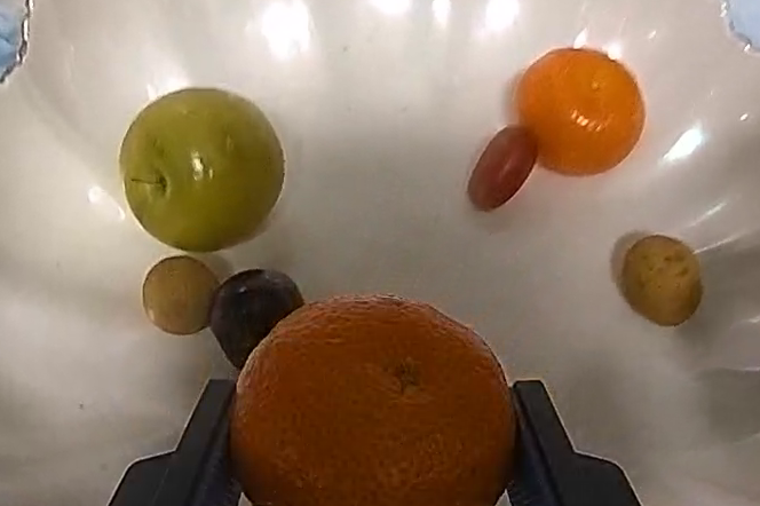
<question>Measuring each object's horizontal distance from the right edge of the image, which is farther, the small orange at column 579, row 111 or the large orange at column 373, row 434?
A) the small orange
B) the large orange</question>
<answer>B</answer>
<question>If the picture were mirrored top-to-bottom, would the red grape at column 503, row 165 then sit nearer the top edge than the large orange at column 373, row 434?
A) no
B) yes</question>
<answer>A</answer>
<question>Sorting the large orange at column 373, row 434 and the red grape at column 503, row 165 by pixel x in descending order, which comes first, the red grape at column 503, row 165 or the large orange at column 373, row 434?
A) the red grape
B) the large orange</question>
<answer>A</answer>
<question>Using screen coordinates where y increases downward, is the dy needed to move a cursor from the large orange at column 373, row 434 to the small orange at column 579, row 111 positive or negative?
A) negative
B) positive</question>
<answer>A</answer>
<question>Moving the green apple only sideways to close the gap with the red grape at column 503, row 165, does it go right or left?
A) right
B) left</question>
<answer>A</answer>
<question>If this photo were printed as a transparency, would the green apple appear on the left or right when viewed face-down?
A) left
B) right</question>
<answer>B</answer>
